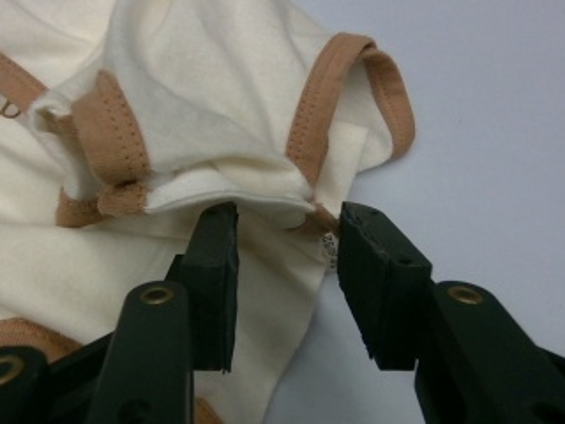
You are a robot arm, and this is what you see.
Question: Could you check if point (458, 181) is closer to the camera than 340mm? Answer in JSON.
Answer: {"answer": true}

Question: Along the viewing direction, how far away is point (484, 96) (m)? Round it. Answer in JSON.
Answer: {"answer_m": 0.18}

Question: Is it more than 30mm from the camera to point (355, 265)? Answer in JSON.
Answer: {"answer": true}

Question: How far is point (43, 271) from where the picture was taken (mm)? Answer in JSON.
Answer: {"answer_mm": 96}

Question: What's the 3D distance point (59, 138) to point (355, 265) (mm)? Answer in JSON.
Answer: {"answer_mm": 80}

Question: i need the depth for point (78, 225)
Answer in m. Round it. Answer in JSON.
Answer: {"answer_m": 0.10}

